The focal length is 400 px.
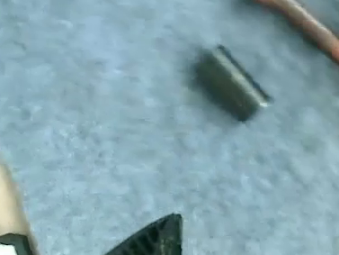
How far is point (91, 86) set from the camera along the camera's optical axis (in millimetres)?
197

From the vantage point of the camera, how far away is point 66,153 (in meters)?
0.196

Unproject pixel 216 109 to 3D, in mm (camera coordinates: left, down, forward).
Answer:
(-22, -9, 194)

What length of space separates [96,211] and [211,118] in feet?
0.230

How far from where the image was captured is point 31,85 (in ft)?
0.651

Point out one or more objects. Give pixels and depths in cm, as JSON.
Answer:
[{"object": "copper bolt", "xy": [315, 28], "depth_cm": 18.5}, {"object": "black sleeve", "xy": [232, 82], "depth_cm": 18.3}]

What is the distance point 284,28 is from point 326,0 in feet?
0.080

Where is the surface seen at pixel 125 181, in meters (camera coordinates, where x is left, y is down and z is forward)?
(0.021, 0.026, 0.195)

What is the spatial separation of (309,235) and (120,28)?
13.5 cm

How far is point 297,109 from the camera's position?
192 mm

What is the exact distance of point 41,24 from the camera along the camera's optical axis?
7.84 inches

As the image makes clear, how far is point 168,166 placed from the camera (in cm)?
19.4

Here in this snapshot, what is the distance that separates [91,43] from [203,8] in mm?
56

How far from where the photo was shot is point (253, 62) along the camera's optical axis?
19.4 centimetres

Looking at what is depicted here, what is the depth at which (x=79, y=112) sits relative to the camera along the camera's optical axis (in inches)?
7.76
